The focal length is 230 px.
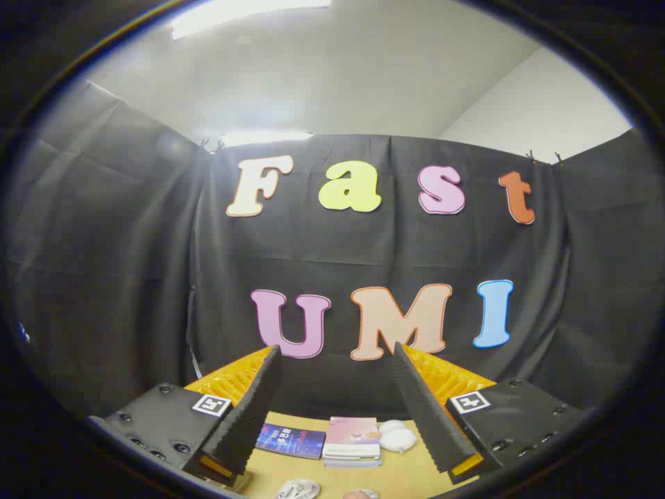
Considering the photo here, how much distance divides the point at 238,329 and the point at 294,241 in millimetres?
467

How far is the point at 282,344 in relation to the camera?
0.772 m

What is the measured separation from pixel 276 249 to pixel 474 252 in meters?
0.734

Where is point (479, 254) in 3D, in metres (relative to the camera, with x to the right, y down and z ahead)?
(0.527, 0.013, 0.695)

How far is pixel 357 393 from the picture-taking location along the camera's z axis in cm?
68.6

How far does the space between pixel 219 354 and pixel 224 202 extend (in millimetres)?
773

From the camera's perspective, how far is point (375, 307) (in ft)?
2.398

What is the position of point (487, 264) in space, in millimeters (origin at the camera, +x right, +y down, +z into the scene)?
(556, 56, 682)

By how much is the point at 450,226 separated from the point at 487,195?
0.240 meters

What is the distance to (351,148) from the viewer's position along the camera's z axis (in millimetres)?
881

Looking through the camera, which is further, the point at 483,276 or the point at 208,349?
the point at 208,349

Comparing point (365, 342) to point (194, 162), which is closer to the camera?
point (365, 342)

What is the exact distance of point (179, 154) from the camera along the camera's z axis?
831 mm

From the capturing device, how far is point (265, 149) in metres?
0.959

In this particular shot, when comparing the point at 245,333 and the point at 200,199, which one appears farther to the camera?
the point at 200,199

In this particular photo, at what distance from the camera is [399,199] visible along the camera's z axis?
0.794 m

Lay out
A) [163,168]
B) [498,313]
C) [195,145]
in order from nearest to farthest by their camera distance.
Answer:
[498,313], [163,168], [195,145]

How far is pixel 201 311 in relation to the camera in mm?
847

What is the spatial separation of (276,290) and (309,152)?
0.675 metres

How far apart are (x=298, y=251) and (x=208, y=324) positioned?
0.548 meters

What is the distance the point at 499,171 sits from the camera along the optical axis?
0.735 meters

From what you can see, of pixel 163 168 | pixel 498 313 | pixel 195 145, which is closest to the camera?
pixel 498 313

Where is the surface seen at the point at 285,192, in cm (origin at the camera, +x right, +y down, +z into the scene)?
(-19.0, -26.5, 88.1)
